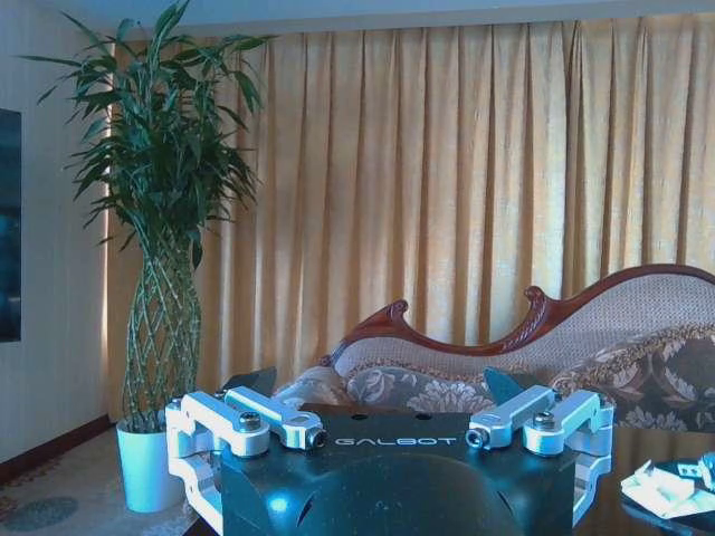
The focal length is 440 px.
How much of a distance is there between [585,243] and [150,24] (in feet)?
8.487

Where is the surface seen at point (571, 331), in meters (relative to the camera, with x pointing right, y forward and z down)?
(0.862, 1.781, 0.236)

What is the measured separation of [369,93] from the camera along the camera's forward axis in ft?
8.066

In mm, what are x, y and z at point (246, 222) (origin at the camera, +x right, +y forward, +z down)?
(-659, 2568, -294)

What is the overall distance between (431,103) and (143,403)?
6.821 ft

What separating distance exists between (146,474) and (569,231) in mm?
2307

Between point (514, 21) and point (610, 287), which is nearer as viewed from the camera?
point (610, 287)

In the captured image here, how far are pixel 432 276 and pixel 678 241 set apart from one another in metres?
1.283

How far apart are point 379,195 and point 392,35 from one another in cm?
89.7

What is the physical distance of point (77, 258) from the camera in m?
2.438

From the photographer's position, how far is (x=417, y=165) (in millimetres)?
2424

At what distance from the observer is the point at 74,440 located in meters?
2.415

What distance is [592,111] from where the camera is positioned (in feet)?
7.577

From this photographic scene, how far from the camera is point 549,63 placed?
230.8 centimetres

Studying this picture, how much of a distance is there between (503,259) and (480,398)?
98.1 centimetres

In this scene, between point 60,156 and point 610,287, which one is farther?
point 60,156

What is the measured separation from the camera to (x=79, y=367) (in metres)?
2.476

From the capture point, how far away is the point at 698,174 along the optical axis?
7.390ft

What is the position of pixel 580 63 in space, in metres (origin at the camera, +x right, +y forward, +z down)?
(1.169, 2.310, -1.112)

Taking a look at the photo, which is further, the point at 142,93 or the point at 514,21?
the point at 514,21

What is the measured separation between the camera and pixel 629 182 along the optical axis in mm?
2305
